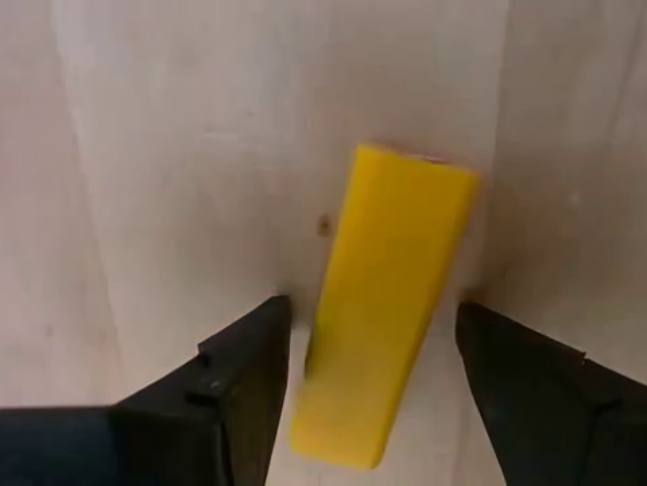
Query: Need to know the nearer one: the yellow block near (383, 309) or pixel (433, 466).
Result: The yellow block near (383, 309)
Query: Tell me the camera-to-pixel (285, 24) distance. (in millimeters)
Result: About 89 mm
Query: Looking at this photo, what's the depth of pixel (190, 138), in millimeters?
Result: About 98 mm
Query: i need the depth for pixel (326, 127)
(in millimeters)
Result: About 94 mm
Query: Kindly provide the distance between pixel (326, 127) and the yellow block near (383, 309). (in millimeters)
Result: About 41 mm
